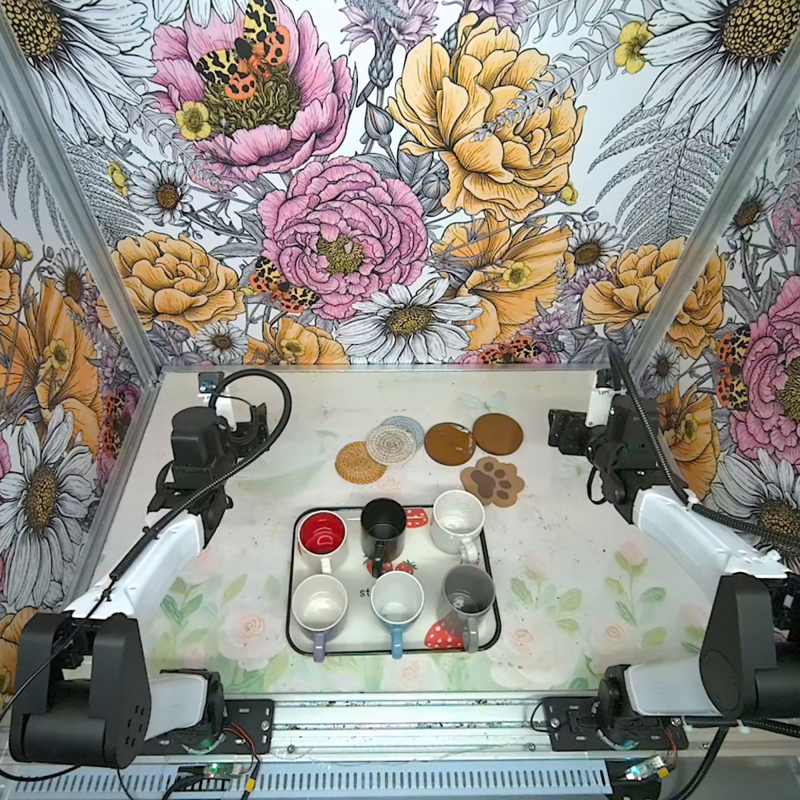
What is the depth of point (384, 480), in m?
1.037
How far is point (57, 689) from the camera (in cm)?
43.6
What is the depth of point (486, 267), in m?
1.077
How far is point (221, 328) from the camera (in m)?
1.199
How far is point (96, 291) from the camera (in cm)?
105.5
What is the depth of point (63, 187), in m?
0.910
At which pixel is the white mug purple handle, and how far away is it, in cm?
(320, 602), 86.0 cm
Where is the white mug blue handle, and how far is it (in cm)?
(397, 601), 85.8 cm
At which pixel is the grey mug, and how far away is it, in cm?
(469, 590), 85.2 cm
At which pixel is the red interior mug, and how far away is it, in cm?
(323, 533), 93.2 cm
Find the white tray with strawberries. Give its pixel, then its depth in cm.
(336, 601), 85.4 cm
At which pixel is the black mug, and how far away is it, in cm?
(383, 521), 92.1 cm
